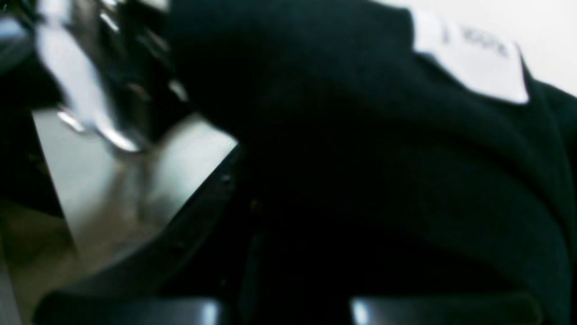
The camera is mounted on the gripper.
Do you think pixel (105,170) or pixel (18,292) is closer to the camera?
Pixel (105,170) sits closer.
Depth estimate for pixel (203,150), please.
Estimated at 8.4 inches.
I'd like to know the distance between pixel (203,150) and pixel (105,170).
Around 3.9 inches, point to point.
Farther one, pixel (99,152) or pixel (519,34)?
Looks like pixel (99,152).
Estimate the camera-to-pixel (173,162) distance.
Close to 8.5 inches.
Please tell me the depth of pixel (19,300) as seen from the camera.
Maybe 39.4 inches.
